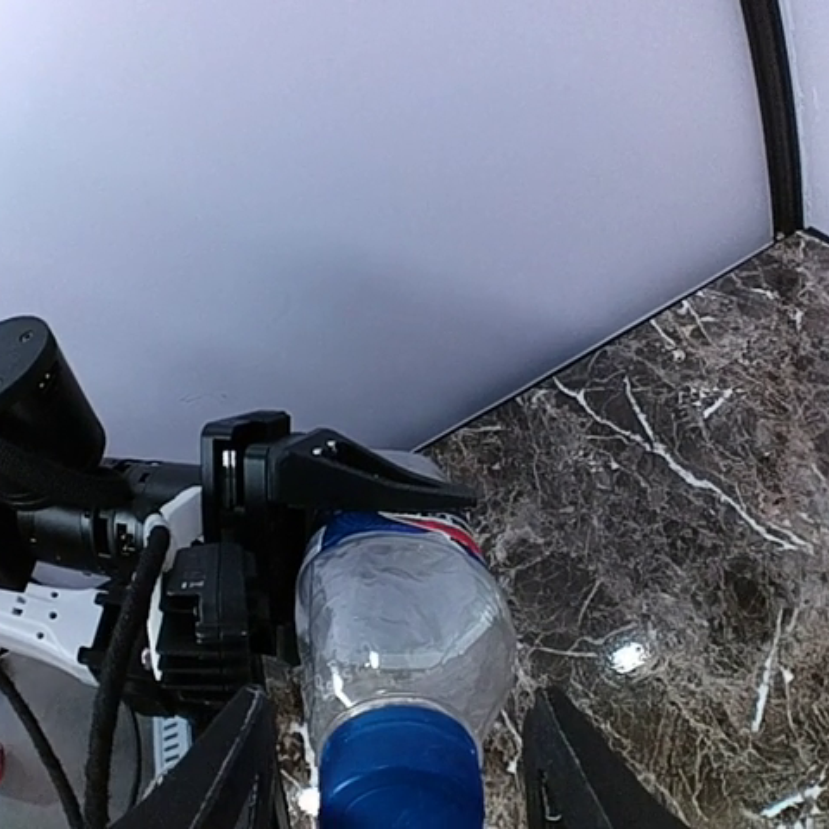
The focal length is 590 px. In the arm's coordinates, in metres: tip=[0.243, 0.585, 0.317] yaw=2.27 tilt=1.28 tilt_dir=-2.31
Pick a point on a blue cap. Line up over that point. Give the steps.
Blue cap: at (399, 764)
Spot straight below the gripper: (411, 721)
Gap right in the image ≈ 0.000 m
Gap up in the image ≈ -0.009 m
Image right, in the arm's axes = (cos(yaw), sin(yaw)) = (cos(2.27), sin(2.27)) = (-0.644, 0.765)
Image up, in the arm's axes = (-sin(yaw), cos(yaw)) = (-0.765, -0.644)
Move = gap right · image right + gap up · image up = 0.000 · (-0.644, 0.765) + (-0.009) · (-0.765, -0.644) = (0.007, 0.006) m
New position = tip + move = (0.243, 0.585) + (0.007, 0.006) = (0.250, 0.591) m
Length of the move = √(0.007² + 0.006²) = 0.009 m
Lined up already (within 0.02 m)? 0.009 < 0.02, so yes
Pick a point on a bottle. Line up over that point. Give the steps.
Bottle: at (406, 638)
Spot straight below the gripper: (411, 721)
Gap right in the image ≈ -0.007 m
Gap up in the image ≈ 0.024 m
Image right, in the arm's axes = (cos(yaw), sin(yaw)) = (cos(2.27), sin(2.27)) = (-0.644, 0.765)
Image up, in the arm's axes = (-sin(yaw), cos(yaw)) = (-0.765, -0.644)
Move = gap right · image right + gap up · image up = -0.007 · (-0.644, 0.765) + 0.024 · (-0.765, -0.644) = (-0.014, -0.021) m
New position = tip + move = (0.243, 0.585) + (-0.014, -0.021) = (0.229, 0.564) m
Length of the move = √((-0.014)² + (-0.021)²) = 0.025 m
Lined up already (within 0.02 m)? 0.025 ≥ 0.02, so no
